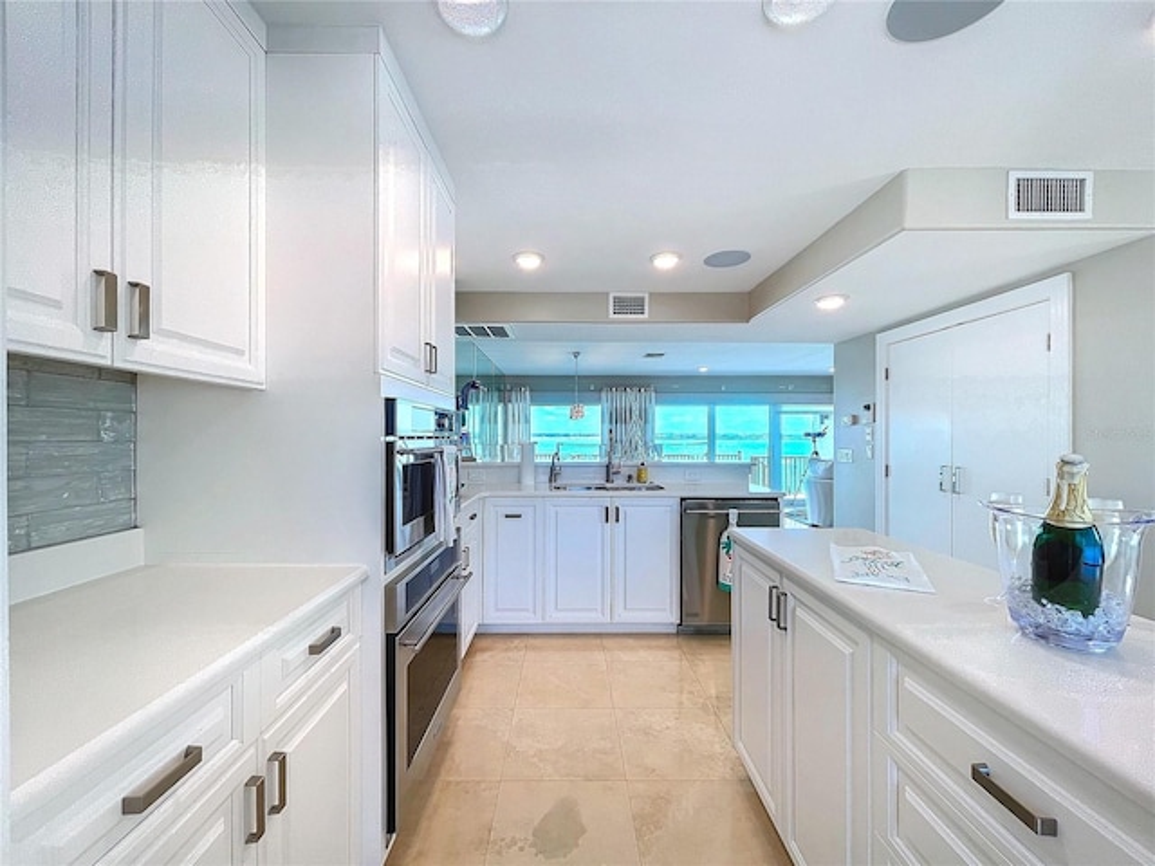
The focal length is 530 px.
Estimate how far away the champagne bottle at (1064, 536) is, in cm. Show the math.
Opposite edges: (1077, 455), (1063, 609)
Physical size ≈ 26.5 cm
Size in pixels = √((1077 − 1063)² + (609 − 455)²) = 155 px
Depth = focal length × physical size ÷ size in pixels = 530 × 26.5 ÷ 155 = 90.6 cm
